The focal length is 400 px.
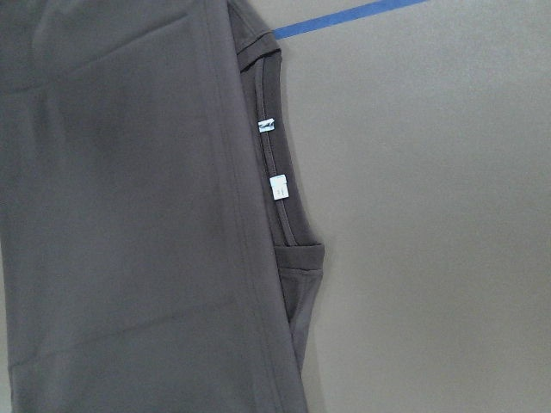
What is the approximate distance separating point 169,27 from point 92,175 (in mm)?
161

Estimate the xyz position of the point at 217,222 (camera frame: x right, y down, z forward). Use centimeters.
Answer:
(-5.0, 1.5, 33.8)

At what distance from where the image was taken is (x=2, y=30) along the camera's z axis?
466 millimetres

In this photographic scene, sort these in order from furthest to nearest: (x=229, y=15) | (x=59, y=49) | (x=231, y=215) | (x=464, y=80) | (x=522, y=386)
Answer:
(x=59, y=49) > (x=229, y=15) > (x=231, y=215) > (x=464, y=80) > (x=522, y=386)

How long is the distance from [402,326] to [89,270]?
0.286m

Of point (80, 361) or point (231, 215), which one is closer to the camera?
point (231, 215)

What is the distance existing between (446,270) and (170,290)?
0.223 meters

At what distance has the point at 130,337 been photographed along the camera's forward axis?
0.357 m

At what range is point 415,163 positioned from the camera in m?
0.291

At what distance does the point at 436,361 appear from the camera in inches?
10.75

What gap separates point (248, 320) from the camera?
320 millimetres

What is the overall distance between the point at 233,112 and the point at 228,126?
0.53 inches

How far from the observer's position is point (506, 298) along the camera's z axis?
10.33 inches

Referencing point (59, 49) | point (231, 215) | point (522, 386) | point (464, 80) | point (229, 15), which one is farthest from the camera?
point (59, 49)

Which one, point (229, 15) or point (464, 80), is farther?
point (229, 15)

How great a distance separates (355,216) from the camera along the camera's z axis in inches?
11.86

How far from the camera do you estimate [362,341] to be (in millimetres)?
291

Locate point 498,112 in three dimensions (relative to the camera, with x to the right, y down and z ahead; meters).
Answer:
(0.153, -0.064, 0.275)

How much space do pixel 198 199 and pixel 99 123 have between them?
0.142m

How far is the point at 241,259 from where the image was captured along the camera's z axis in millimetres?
327

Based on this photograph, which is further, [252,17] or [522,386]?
[252,17]

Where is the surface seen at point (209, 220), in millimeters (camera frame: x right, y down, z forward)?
(-57, 13, 341)

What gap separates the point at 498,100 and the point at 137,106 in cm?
30.7
